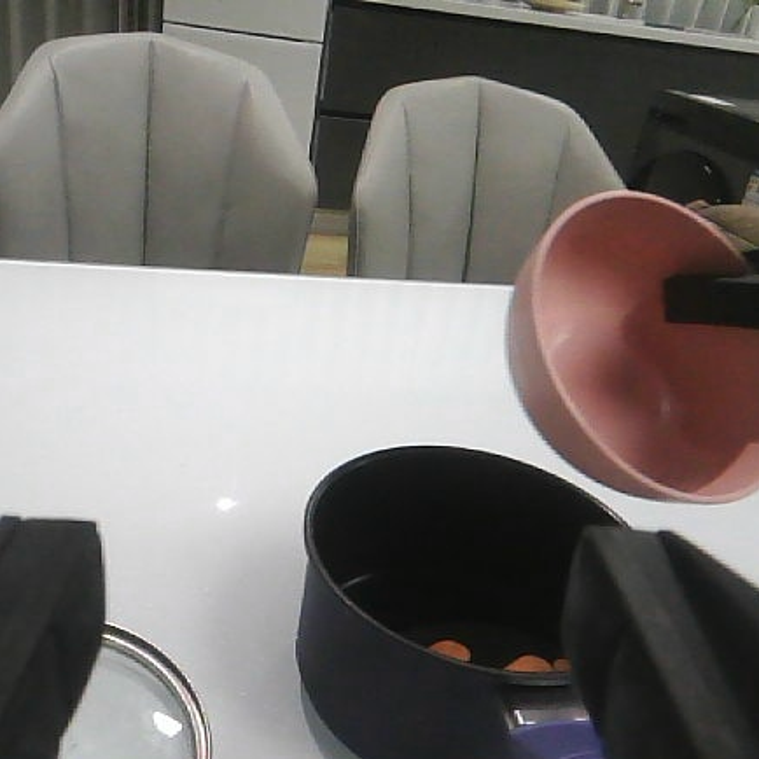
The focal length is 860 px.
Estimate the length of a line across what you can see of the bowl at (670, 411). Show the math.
True size ≈ 13.2 cm
Edge pixels: (569, 211), (723, 501)
Size in pixels = √((723 - 569)² + (501 - 211)²) = 328 px
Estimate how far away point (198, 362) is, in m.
0.729
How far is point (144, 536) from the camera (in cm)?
51.5
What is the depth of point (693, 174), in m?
2.176
